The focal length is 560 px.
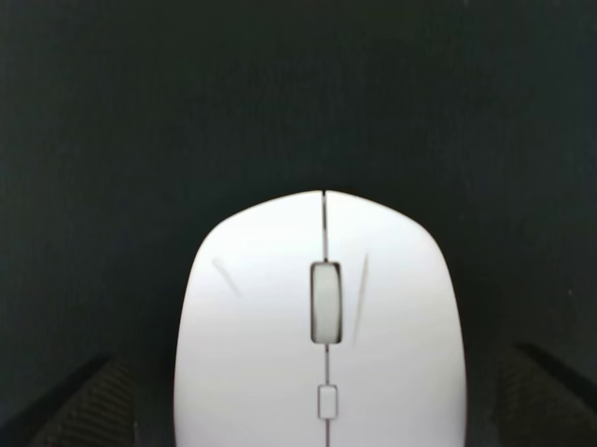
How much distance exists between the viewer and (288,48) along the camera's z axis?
12.4cm

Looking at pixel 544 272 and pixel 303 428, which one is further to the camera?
pixel 544 272

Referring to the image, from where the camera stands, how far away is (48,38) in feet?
0.401

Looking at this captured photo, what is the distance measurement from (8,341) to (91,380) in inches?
1.72

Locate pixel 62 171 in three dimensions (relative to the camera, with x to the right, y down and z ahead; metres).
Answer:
(-0.053, -0.012, 0.126)

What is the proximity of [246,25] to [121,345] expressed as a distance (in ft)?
0.253

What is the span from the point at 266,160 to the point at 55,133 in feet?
0.152

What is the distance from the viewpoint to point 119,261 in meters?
0.129

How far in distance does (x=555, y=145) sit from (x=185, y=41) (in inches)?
3.36

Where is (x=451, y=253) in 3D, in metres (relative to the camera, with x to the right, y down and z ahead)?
(0.034, 0.006, 0.131)

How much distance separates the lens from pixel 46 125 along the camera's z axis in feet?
0.409

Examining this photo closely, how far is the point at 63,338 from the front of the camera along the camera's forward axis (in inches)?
5.15

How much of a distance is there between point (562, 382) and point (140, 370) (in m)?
0.089

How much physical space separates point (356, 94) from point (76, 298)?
0.257 feet

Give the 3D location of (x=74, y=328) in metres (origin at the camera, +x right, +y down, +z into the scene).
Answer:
(-0.053, 0.023, 0.131)

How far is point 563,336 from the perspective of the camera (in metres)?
0.135

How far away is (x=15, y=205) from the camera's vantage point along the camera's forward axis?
0.127m

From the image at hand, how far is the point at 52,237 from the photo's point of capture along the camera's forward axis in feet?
0.420

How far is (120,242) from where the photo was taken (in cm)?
12.8
